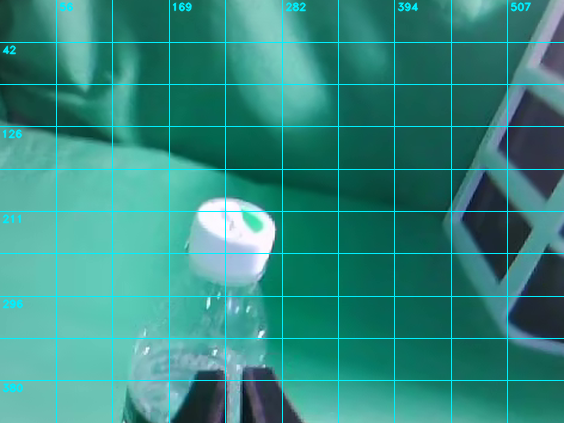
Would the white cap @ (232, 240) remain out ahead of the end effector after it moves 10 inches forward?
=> no
